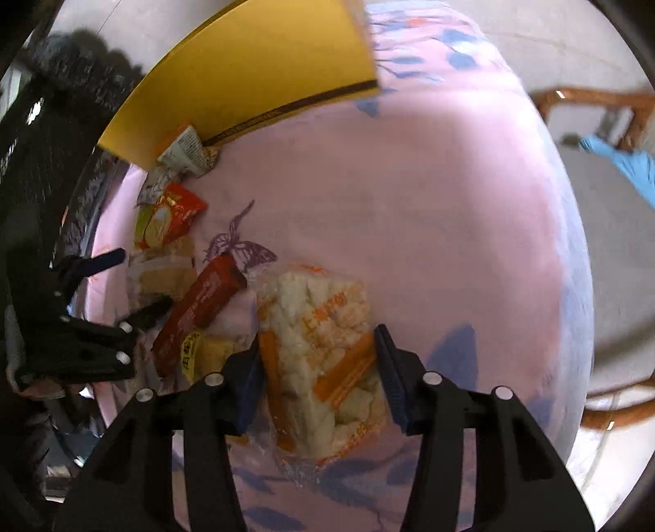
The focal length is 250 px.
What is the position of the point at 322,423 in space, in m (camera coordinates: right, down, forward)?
(-0.001, 0.060, 0.084)

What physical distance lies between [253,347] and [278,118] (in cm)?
19.3

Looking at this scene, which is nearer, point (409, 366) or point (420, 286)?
point (409, 366)

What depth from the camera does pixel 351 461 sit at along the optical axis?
0.107 m

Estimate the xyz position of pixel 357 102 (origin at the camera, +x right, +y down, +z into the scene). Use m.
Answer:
(0.025, -0.126, 0.162)

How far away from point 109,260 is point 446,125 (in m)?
0.315

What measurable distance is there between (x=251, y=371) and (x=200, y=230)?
163 mm

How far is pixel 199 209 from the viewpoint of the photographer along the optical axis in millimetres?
207

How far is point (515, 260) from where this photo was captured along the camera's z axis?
0.329ft

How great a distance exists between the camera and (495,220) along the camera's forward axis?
10.8cm

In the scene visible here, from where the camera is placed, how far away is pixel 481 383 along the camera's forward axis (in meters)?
0.094

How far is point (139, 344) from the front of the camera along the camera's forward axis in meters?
0.210

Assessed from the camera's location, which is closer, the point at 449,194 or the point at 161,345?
the point at 449,194

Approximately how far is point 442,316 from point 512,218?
65 mm

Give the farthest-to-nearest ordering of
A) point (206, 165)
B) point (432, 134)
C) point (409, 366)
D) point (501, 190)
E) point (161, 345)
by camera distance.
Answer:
1. point (206, 165)
2. point (161, 345)
3. point (432, 134)
4. point (501, 190)
5. point (409, 366)

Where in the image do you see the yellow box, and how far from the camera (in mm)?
[262,69], 142 mm

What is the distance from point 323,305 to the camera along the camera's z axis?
0.103 m

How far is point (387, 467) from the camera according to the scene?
9.8 cm
